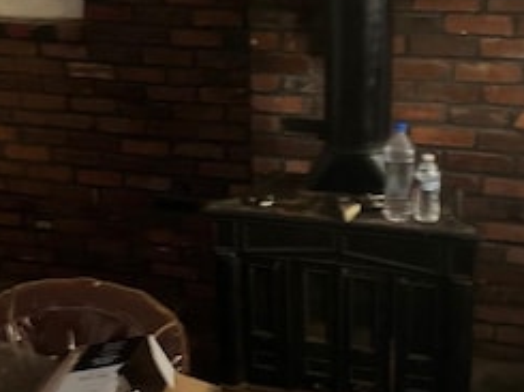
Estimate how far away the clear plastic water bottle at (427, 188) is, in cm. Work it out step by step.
Edges: (427, 152), (427, 223)
Physical span ≈ 19.9 cm
Span in pixels = 223 - 152 = 71 px
Focal length ≈ 1080 px
Distance from the camera = focal length · physical span / span in pixels = 1080 · 19.9 / 71 = 302.7 cm
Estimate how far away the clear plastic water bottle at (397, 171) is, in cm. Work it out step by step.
Edges: (399, 121), (399, 221)
Physical span ≈ 28.8 cm
Span in pixels = 221 - 121 = 100 px
Distance from the camera = focal length · physical span / span in pixels = 1080 · 28.8 / 100 = 311.0 cm
